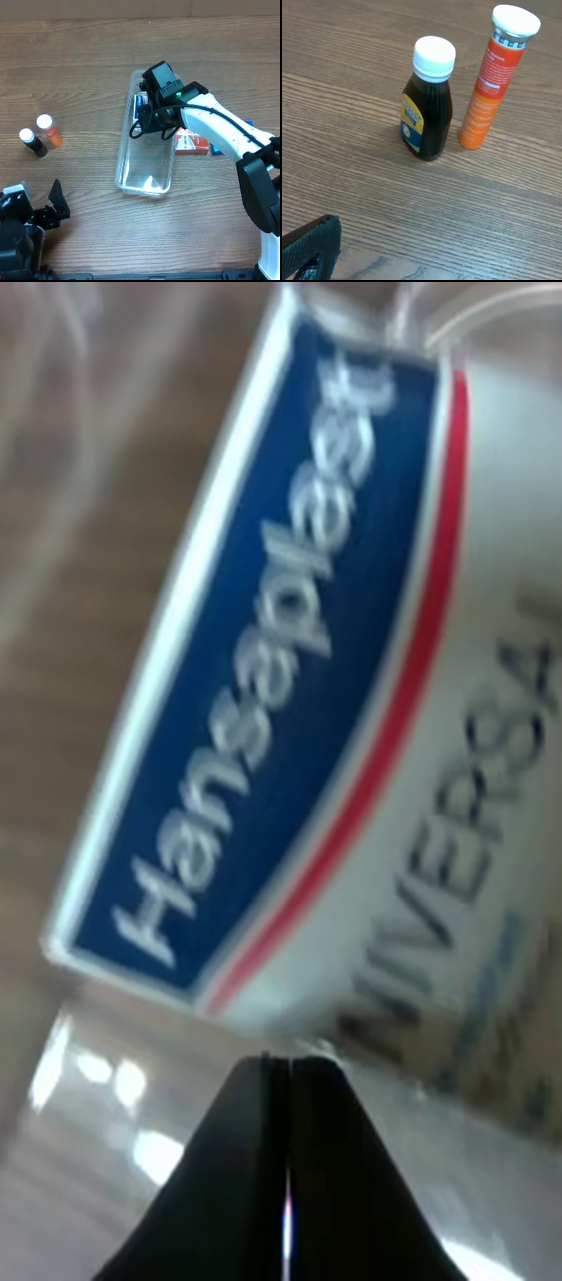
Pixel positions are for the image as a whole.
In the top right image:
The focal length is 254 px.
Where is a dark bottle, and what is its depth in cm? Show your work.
Pixel: (427, 109)
Edges: (402, 96), (450, 99)
Size in the image = sqrt((450 - 402)^2 + (99 - 96)^2) = 48 px
True size: about 4.0 cm
Distance = focal length * true size / size in the image = 254 * 4.0 / 48 = 21.2 cm
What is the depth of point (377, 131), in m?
0.261
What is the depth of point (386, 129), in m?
0.266
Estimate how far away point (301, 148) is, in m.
0.232
